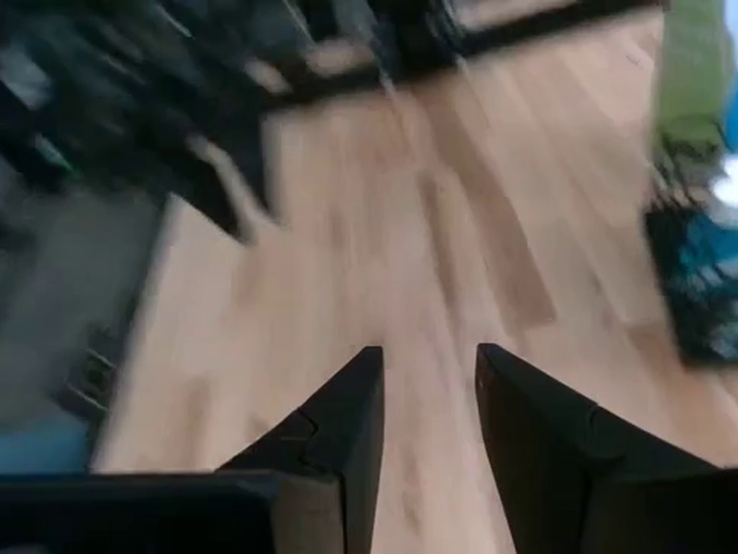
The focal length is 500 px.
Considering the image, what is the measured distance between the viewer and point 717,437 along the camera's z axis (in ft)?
1.011

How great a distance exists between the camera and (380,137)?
2.060 feet

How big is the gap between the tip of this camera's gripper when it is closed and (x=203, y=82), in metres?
0.259

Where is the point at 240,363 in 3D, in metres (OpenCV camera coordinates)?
(-0.116, 0.079, 0.456)

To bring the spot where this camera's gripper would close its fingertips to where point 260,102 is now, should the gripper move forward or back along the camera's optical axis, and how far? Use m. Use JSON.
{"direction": "forward", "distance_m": 0.197}

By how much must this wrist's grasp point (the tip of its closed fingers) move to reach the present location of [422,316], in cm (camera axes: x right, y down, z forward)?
(3.2, 1.5, 32.6)

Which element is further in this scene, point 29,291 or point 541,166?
point 29,291

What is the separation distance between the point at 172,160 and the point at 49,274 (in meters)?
2.164

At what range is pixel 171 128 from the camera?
0.317 meters

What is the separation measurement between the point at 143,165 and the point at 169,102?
0.047 meters

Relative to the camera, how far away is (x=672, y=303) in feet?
1.193

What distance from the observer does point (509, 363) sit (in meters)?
0.092

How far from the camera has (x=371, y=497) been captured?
0.272ft

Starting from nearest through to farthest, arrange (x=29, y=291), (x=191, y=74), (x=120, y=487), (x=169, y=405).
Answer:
(x=120, y=487), (x=191, y=74), (x=169, y=405), (x=29, y=291)

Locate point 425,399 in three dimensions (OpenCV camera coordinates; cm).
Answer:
(4.4, 9.4, 38.3)

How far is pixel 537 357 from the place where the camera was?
1.244ft

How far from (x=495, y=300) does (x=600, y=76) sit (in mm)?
352

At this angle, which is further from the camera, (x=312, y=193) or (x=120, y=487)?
(x=312, y=193)

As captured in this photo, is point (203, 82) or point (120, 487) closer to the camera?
point (120, 487)

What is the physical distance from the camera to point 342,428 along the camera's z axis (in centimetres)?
6.8

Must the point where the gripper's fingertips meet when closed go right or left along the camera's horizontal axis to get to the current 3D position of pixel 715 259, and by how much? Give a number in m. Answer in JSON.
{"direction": "right", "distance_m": 0.217}

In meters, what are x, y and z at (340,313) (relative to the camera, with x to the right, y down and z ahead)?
(-0.026, 0.033, 0.463)

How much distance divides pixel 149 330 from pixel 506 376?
500mm

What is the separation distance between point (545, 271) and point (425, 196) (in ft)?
0.537

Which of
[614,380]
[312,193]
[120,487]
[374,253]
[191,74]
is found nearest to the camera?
[120,487]

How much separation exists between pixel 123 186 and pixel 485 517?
0.325 meters

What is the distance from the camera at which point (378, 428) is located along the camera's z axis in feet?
0.290
